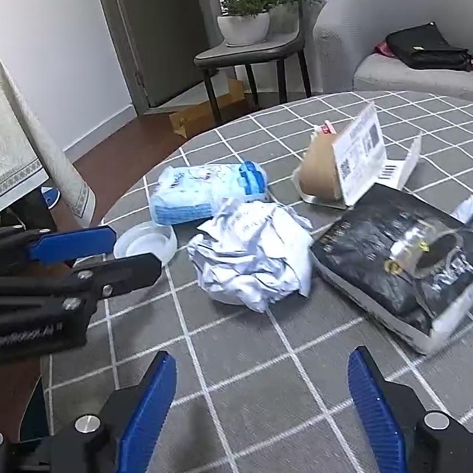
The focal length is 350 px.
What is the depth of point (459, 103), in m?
0.313
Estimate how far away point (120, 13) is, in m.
1.741
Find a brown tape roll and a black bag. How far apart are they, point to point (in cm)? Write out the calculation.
Brown tape roll: pixel (317, 176), depth: about 19.4 cm
Black bag: pixel (421, 47), depth: about 94.1 cm
Difference across the image: about 86.3 cm
Depth difference = 94.1 - 19.4 = 74.7 cm
Straight-line distance = sqrt(difference across the image^2 + depth difference^2) = sqrt(86.3^2 + 74.7^2) = 114.1 cm
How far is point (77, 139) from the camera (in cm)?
187.1
